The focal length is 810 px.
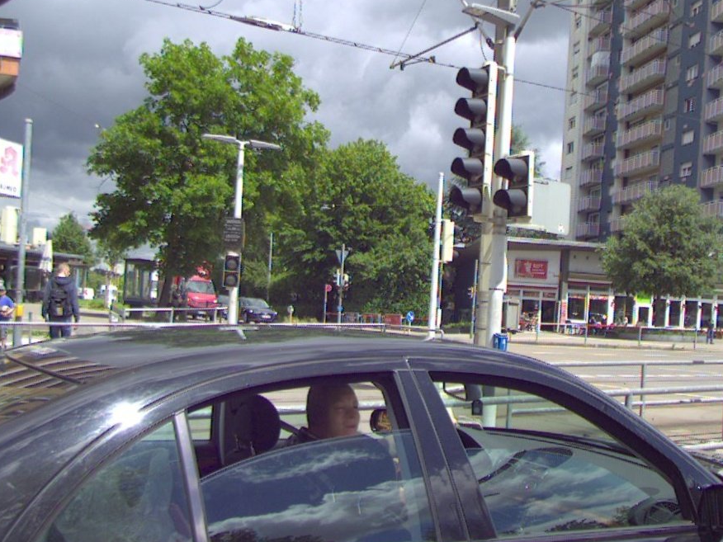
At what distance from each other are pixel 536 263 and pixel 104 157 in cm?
3675

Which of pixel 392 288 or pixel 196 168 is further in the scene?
pixel 392 288

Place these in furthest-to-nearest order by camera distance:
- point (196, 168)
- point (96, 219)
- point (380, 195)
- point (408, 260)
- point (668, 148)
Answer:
point (668, 148), point (380, 195), point (408, 260), point (96, 219), point (196, 168)

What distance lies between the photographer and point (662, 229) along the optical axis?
48957 mm

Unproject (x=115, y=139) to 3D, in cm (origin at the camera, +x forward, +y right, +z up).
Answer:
(2974, -893, 460)

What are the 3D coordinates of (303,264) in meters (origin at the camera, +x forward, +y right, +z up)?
(63.44, -4.55, 0.44)

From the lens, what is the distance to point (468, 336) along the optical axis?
2.30 metres

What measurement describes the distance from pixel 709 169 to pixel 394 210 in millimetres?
27121

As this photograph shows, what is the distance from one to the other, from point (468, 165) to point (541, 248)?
174 feet

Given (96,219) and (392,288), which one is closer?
(96,219)

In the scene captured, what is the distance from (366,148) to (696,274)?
88.4 feet

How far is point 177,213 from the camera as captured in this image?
2991 cm

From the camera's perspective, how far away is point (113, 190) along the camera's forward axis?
104ft

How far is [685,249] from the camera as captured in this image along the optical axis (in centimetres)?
4908

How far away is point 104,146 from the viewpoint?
30104 millimetres

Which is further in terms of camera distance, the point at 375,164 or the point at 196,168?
the point at 375,164

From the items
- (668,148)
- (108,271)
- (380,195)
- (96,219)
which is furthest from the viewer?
(668,148)

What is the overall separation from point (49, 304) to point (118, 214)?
17.2m

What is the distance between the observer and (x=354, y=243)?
62469mm

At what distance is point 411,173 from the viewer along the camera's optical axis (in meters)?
67.7

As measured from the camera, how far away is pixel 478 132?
7.63 meters

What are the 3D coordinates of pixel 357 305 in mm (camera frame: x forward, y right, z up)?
(60387, -258, -2484)

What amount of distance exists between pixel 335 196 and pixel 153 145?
38745 mm
